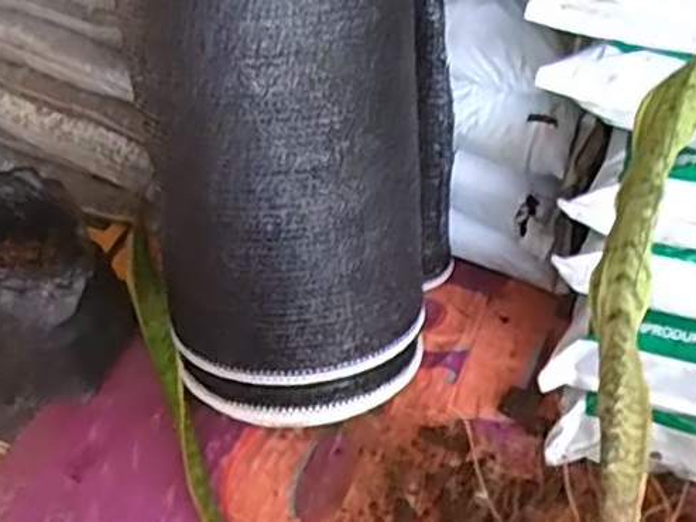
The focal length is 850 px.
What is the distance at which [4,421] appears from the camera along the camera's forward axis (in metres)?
0.925

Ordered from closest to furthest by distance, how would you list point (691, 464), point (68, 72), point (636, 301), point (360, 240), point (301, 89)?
point (636, 301) < point (301, 89) < point (360, 240) < point (691, 464) < point (68, 72)

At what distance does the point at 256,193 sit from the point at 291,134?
5.8 cm

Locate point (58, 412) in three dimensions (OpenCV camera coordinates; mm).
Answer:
(-313, 164, 913)

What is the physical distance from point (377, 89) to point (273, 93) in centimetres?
9.5

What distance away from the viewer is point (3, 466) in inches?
34.61

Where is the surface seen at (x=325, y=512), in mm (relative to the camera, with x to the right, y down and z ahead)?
(-22, 246, 833)

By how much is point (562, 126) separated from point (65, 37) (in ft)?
1.813

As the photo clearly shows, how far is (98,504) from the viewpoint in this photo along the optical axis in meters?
0.845

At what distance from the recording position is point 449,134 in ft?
2.945

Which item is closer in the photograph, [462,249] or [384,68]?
[384,68]

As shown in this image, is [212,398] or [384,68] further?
[212,398]

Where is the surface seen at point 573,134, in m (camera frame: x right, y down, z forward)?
(0.238, -0.133, 0.907)

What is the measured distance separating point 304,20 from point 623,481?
0.422 m

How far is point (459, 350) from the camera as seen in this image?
0.963m

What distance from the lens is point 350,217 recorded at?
2.401 ft

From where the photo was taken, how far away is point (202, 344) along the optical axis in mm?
802

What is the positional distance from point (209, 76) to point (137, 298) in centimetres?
40.4

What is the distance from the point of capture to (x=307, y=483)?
0.855 m

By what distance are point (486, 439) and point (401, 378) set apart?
10.3 centimetres

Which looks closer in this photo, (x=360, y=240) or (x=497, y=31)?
(x=360, y=240)

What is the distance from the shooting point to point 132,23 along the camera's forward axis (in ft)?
2.246

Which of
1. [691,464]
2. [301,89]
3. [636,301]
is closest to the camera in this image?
[636,301]
